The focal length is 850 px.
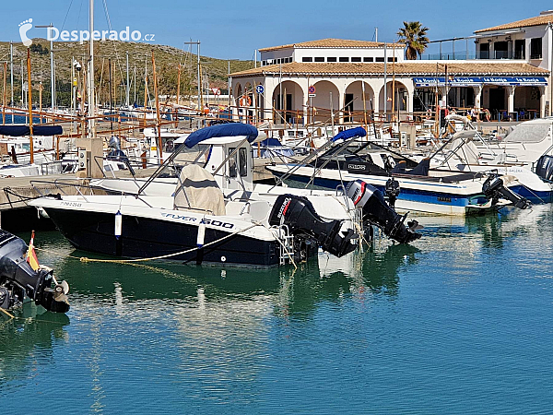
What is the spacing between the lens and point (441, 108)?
48.4 m

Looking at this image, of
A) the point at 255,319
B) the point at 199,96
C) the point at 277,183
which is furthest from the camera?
the point at 199,96

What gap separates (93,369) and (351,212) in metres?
8.09

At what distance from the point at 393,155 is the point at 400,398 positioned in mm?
19764

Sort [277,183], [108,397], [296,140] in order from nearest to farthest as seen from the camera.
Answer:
[108,397], [277,183], [296,140]

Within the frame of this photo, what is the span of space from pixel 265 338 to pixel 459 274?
20.1ft

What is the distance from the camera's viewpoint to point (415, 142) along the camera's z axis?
1544 inches

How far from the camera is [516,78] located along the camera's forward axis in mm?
57781

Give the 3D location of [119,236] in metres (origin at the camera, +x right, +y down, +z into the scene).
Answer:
(-3.35, 0.62, 18.08)

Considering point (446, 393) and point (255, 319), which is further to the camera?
point (255, 319)

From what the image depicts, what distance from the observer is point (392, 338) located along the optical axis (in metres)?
13.5

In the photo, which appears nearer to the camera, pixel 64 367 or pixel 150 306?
pixel 64 367

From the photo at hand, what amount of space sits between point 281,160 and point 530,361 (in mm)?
17708

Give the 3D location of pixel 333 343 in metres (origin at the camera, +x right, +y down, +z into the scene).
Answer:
(0.89, 2.13, 13.27)

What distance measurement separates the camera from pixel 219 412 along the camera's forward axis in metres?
10.6

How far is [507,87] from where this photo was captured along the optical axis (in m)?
59.6

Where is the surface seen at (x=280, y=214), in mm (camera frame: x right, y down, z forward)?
(83, 138, 16984)

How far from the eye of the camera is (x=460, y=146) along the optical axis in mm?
28625

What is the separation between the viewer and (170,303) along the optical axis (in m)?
15.4

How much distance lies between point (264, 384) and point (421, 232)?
1212cm

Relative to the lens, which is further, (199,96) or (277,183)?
(199,96)

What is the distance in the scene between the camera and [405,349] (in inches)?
512

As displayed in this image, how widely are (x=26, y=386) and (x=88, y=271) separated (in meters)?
6.43
